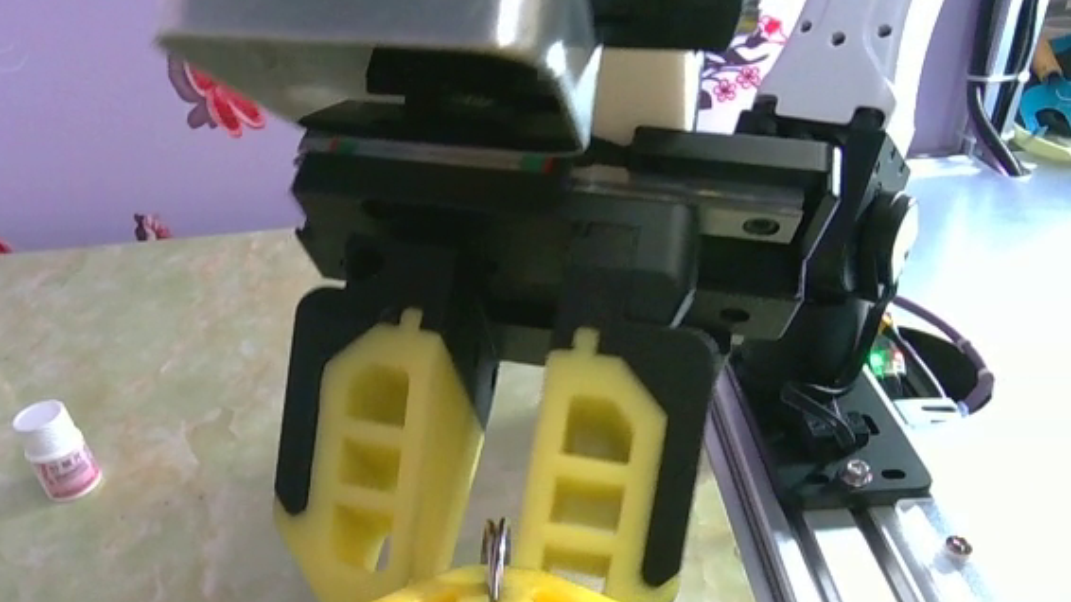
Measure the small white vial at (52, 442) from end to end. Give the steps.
Real size ≈ 5.7 cm
Edges: (32, 404), (81, 496)
Size in the image = √((81 - 32)² + (496 - 404)²) = 104 px
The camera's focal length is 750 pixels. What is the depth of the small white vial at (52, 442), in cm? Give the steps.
Depth = focal length · real size / size in the image = 750 · 5.7 / 104 = 41.1 cm
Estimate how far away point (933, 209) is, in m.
0.59
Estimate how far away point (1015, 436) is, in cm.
37.4
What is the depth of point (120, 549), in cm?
37.2
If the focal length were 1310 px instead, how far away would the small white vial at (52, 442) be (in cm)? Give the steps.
Depth = focal length · real size / size in the image = 1310 · 5.7 / 104 = 71.8 cm
